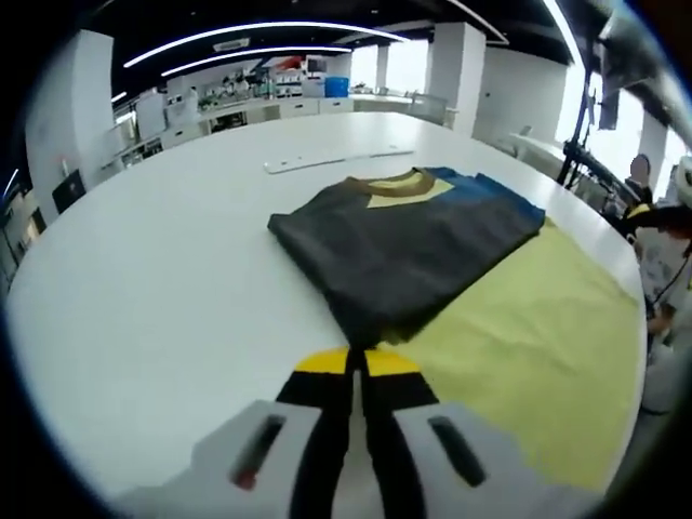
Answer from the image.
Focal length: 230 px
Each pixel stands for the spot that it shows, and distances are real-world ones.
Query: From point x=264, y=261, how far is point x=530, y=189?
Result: The distance separating point x=264, y=261 and point x=530, y=189 is roughly 50.2 centimeters.
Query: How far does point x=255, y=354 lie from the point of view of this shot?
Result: The estimated depth of point x=255, y=354 from the camera is 12.1 centimeters.
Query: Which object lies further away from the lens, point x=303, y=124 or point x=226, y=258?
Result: When point x=303, y=124 and point x=226, y=258 are compared by camera distance, the farther is point x=303, y=124.
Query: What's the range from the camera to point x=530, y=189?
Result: Point x=530, y=189 lies at roughly 36.2 centimeters from the camera.
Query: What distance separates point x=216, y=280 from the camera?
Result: Point x=216, y=280 has a depth from the camera of 16.1 centimeters.
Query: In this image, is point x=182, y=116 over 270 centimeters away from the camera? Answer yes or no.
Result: No
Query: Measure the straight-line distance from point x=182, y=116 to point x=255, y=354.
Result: The estimated distance from point x=255, y=354 to point x=182, y=116 is 229.9 centimeters.
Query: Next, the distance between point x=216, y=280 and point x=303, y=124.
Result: The segment joining point x=216, y=280 and point x=303, y=124 has a length of 65.4 centimeters.
